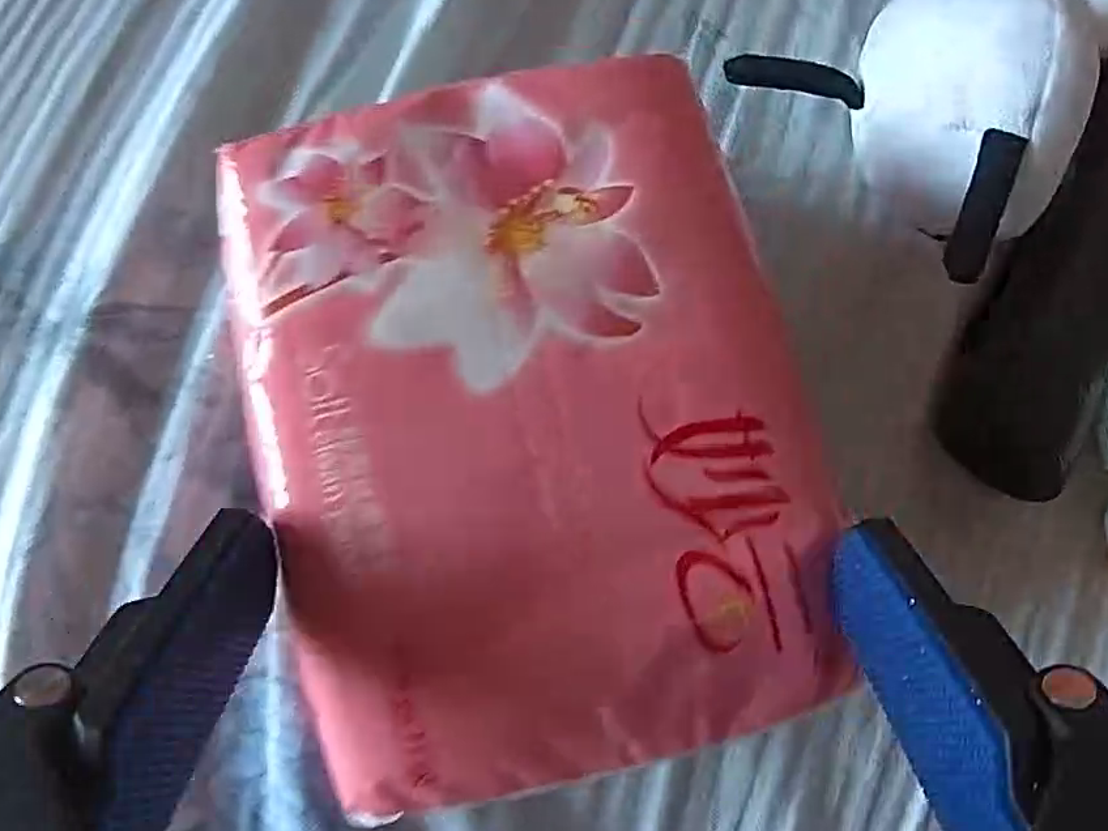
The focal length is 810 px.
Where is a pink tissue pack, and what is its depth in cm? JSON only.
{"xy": [524, 363], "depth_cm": 11.6}
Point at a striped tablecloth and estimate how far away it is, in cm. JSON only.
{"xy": [93, 11], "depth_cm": 19.0}
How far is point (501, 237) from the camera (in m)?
0.121
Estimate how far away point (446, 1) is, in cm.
19.8
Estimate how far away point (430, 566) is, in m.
0.108
